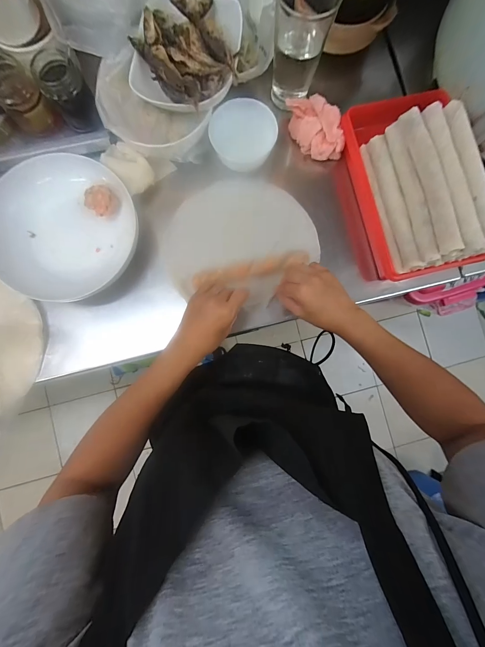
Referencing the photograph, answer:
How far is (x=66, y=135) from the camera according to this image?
1.575 feet

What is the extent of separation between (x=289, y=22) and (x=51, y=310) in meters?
0.56

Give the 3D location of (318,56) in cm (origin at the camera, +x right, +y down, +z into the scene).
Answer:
(11.4, -40.0, 40.4)

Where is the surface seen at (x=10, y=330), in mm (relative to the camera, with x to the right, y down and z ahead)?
(-349, 10, 405)

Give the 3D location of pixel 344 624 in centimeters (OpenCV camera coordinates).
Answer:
(5.6, 16.5, 14.8)

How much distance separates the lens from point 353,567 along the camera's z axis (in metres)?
0.17

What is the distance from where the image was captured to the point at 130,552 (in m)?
0.19

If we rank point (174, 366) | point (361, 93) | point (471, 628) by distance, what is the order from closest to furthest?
point (471, 628) → point (174, 366) → point (361, 93)

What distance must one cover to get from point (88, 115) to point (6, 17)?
0.12 meters

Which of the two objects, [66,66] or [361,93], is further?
[361,93]

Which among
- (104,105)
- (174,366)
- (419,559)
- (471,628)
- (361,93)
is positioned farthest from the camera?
(361,93)

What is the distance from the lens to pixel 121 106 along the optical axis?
394 millimetres

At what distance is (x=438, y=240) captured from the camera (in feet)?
1.20

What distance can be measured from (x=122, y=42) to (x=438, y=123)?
1.447ft

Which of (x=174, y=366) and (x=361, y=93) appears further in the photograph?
(x=361, y=93)

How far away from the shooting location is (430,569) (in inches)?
6.33

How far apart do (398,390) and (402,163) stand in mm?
323

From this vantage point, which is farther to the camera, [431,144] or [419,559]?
[431,144]

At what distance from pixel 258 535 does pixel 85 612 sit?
0.13m

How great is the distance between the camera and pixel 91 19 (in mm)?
351

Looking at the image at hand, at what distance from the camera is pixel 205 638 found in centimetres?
15.2

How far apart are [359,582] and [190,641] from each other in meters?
0.10

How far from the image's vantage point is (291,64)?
0.41 meters
